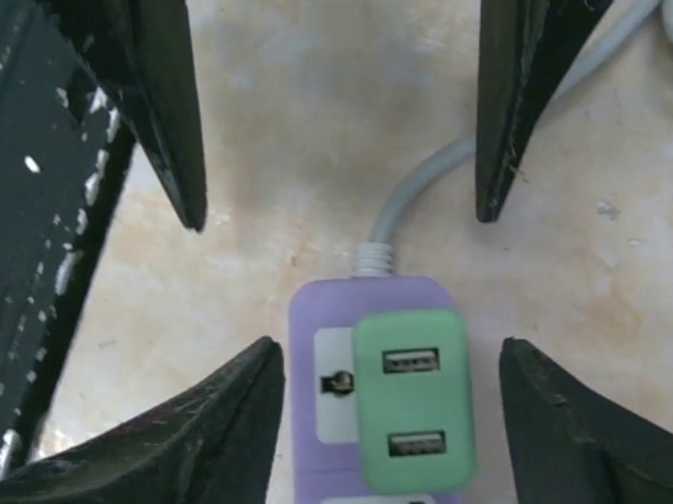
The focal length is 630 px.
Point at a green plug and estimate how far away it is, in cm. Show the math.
Position in the image: (410, 343)
Opposite edges: (408, 311), (420, 491)
Apparent size = √((420 - 408)² + (491 - 311)²) = 180 px
Real size ≈ 3.9 cm
Distance = focal length × real size / apparent size = 630 × 3.9 / 180 = 13.7 cm
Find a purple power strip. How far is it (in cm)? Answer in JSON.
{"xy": [332, 302], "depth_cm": 18.5}
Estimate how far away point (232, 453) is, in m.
0.103
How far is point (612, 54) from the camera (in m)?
0.227
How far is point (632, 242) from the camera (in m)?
0.221
